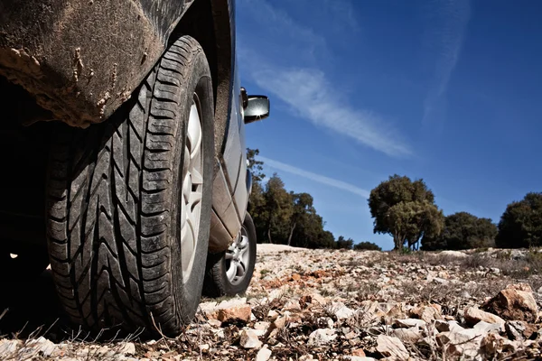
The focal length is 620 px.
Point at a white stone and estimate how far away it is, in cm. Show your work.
Position in the image: (410, 323)
Endpoints: (394, 323), (425, 323)
Apparent span = 425 - 394 = 31 px
Physical span ~ 7.7 cm
Distance from the camera = focal length * physical span / apparent span = 620 * 7.7 / 31 = 154.0 cm
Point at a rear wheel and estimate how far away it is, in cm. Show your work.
Position in the image: (137, 204)
Endpoints: (105, 326), (183, 36)
Apparent span = sqrt((183 - 105)**2 + (326 - 36)**2) = 300 px
Physical span ~ 66.3 cm
Distance from the camera = focal length * physical span / apparent span = 620 * 66.3 / 300 = 137.0 cm
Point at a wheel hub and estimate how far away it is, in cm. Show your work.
Position in the image: (191, 189)
Endpoints: (184, 282), (195, 96)
Apparent span = sqrt((195 - 184)**2 + (282 - 96)**2) = 186 px
Physical span ~ 51.1 cm
Distance from the camera = focal length * physical span / apparent span = 620 * 51.1 / 186 = 170.3 cm
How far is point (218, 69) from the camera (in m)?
1.910
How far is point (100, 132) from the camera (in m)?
1.336
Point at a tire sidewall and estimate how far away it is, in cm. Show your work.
Position in the image: (197, 273)
Endpoints: (186, 322), (200, 49)
Apparent span = sqrt((200 - 186)**2 + (322 - 49)**2) = 273 px
Physical span ~ 72.1 cm
Distance from the camera = focal length * physical span / apparent span = 620 * 72.1 / 273 = 163.7 cm
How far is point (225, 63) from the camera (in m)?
1.896
